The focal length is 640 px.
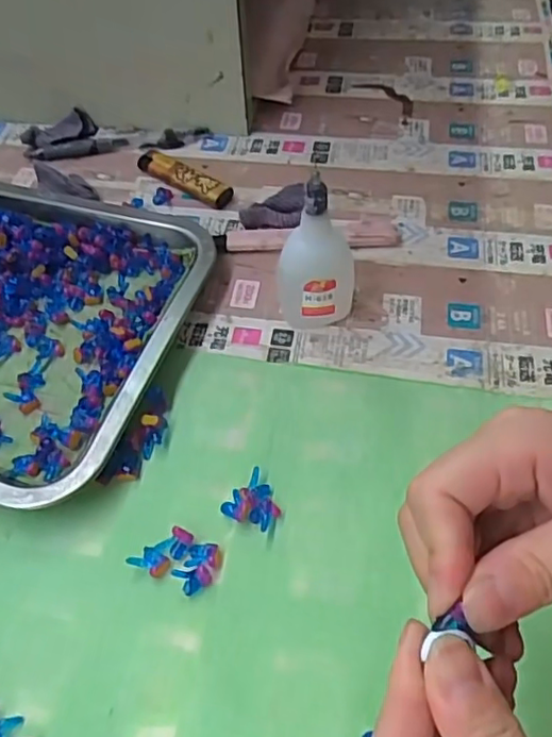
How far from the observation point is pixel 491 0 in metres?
0.631

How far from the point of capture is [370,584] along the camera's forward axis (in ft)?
0.964

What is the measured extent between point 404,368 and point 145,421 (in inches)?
5.84

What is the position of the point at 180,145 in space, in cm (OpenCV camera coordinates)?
(-7.6, -17.8, 50.6)

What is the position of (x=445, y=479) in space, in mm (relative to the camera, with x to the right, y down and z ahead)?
(51, 33, 196)

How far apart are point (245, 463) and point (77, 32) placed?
35.1 cm

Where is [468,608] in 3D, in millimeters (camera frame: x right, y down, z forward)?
(54, 68, 185)

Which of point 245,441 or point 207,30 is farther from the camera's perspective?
point 207,30

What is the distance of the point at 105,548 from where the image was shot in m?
0.311

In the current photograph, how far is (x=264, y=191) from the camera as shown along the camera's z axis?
0.469m

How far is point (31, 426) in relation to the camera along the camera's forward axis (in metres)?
0.353

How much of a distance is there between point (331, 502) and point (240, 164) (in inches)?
11.32

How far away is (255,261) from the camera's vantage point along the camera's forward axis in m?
0.424

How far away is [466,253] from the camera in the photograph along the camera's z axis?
1.388ft

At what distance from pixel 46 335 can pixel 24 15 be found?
10.16 inches

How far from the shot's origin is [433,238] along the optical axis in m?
0.432

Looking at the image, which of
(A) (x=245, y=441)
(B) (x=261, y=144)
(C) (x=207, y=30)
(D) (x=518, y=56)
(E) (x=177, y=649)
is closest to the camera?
(E) (x=177, y=649)

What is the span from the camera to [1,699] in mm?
276

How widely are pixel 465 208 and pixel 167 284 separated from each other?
21.4 cm

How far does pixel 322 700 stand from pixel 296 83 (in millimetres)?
482

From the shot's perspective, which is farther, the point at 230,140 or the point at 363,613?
the point at 230,140

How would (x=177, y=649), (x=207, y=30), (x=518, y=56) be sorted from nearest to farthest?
(x=177, y=649)
(x=207, y=30)
(x=518, y=56)

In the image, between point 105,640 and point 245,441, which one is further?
point 245,441
